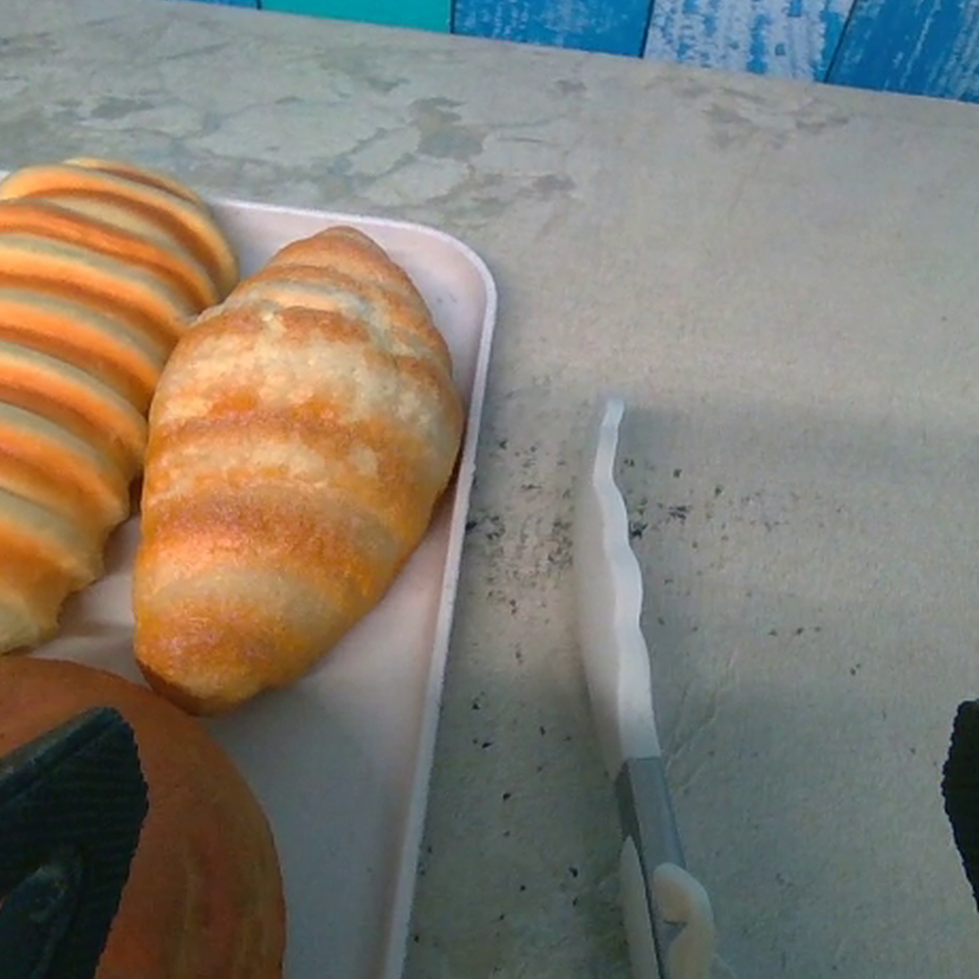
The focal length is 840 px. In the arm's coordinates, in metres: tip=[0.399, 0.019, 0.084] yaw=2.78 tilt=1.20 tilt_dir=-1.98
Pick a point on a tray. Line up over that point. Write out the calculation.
Tray: at (332, 750)
Spot straight below the gripper: (492, 911)
Error right in the image: about -0.034 m
Error up in the image: about 0.028 m
Image right, in the arm's axes = (cos(yaw), sin(yaw)) = (cos(2.78), sin(2.78)) = (-0.935, 0.354)
Image up, in the arm's axes = (-sin(yaw), cos(yaw)) = (-0.354, -0.935)
Move = error right * image right + error up * image up = -0.034 * (-0.935, 0.354) + 0.028 * (-0.354, -0.935) = (0.022, -0.038) m
Goal = tip + move = (0.399, 0.019) + (0.022, -0.038) = (0.421, -0.019) m
Length of the move = sqrt(0.022^2 + (-0.038)^2) = 0.044 m
Lined up before moving (within 0.02 m)? 0.044 >= 0.02, so no
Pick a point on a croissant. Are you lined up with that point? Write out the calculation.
Croissant: at (304, 438)
Spot straight below the gripper: (492, 911)
Error right in the image: about -0.044 m
Error up in the image: about 0.075 m
Image right, in the arm's axes = (cos(yaw), sin(yaw)) = (cos(2.78), sin(2.78)) = (-0.935, 0.354)
Image up, in the arm's axes = (-sin(yaw), cos(yaw)) = (-0.354, -0.935)
Move = error right * image right + error up * image up = -0.044 * (-0.935, 0.354) + 0.075 * (-0.354, -0.935) = (0.015, -0.086) m
Goal = tip + move = (0.399, 0.019) + (0.015, -0.086) = (0.414, -0.067) m
Length of the move = sqrt(0.015^2 + (-0.086)^2) = 0.087 m
Lined up (within 0.02 m)? 0.087 >= 0.02, so no
